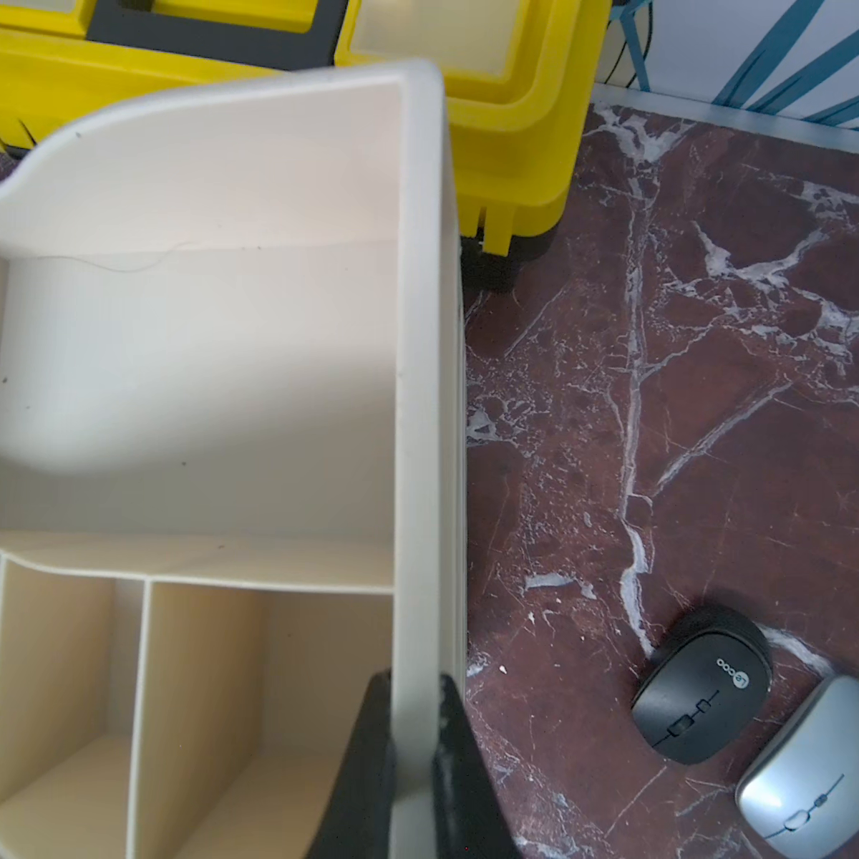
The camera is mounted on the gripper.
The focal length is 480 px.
need distance the organizer at pixel column 144, row 270 to the black table mouse at pixel column 708, row 681
Roughly is fine. roughly 0.37 m
How big is the black table mouse at pixel column 708, row 681 along its longest side? Roughly is fine. roughly 0.10 m
Which is at less depth: the organizer at pixel column 144, row 270 or the yellow toolbox at pixel column 35, row 64? the organizer
